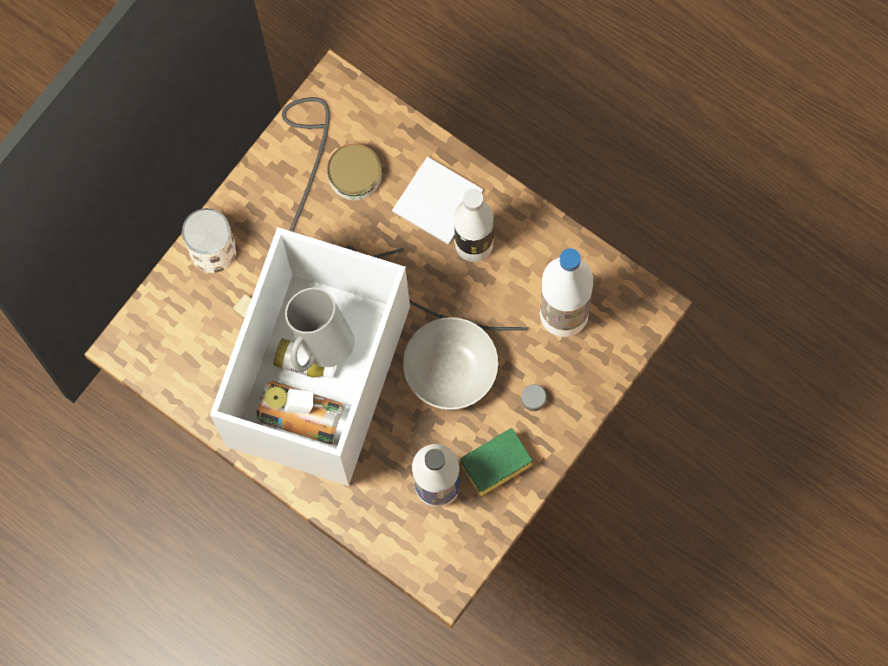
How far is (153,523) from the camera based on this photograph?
4.462m

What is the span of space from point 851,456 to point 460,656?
2.651 ft

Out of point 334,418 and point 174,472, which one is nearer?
point 334,418

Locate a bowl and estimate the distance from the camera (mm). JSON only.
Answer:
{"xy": [450, 363], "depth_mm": 3769}

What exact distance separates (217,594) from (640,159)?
45.04 inches

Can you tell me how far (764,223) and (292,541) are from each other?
1.070m

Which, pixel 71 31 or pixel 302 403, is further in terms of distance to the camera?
pixel 71 31

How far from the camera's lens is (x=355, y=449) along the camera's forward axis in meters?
3.666

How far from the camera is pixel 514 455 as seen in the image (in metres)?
3.695

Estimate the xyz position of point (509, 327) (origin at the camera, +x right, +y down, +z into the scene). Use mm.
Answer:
(102, -9, 3782)

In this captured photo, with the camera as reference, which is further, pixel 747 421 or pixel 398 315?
pixel 747 421

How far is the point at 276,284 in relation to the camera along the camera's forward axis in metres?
3.693

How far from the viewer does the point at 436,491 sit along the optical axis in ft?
11.797

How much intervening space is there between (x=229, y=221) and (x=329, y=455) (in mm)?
499

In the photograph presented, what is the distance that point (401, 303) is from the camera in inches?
145.05

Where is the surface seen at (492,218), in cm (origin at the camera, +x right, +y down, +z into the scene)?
(7.3, -17.3, 368.4)

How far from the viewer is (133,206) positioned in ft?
13.527

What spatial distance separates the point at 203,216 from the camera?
3.728 m
